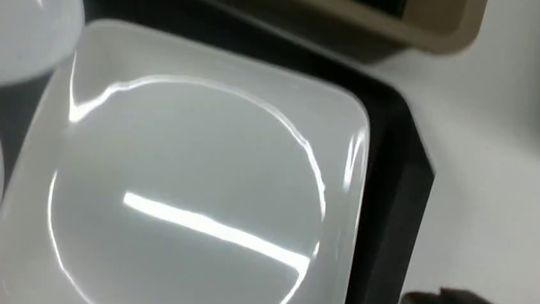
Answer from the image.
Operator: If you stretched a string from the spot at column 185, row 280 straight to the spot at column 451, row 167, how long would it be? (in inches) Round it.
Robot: 9 inches.
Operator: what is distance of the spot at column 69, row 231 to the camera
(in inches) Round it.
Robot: 15 inches.
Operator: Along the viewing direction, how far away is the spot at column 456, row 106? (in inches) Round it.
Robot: 20 inches.
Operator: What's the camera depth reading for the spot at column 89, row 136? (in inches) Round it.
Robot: 16 inches.
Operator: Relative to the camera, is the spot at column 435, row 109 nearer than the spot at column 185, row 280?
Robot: No.
